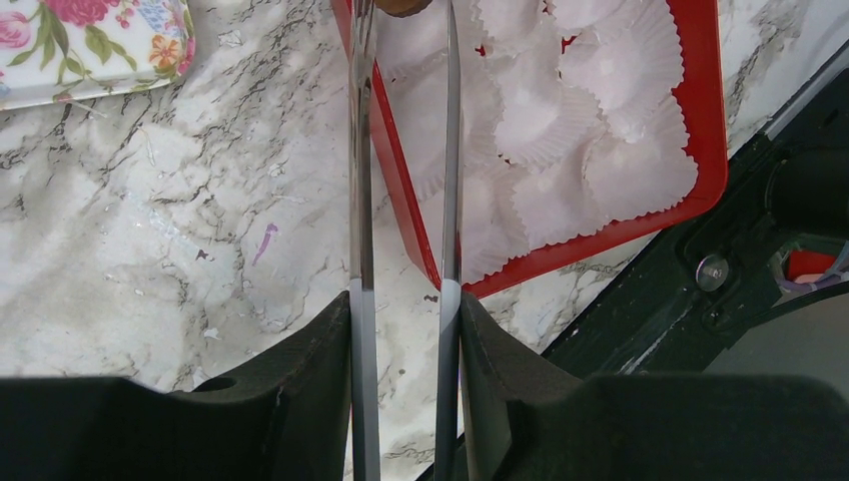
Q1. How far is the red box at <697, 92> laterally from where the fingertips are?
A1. 16.3 centimetres to the right

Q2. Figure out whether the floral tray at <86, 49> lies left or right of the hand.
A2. left

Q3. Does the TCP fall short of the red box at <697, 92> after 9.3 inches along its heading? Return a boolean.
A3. false

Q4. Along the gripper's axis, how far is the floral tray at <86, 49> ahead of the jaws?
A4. approximately 12.1 centimetres

